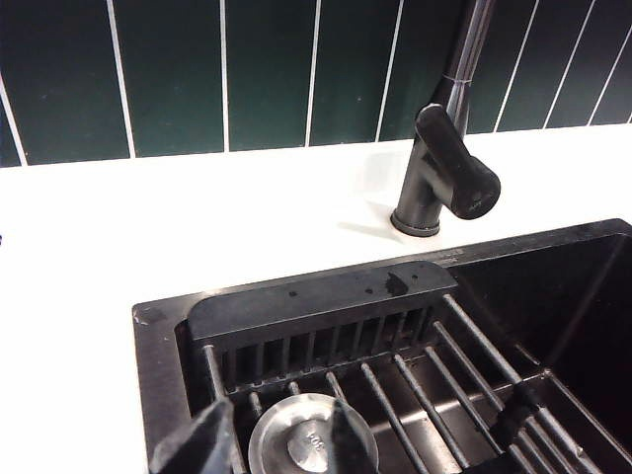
In the comparison of the faucet at (x=444, y=168) and the round steel drain cover at (x=311, y=445), the gripper's nearest is the round steel drain cover.
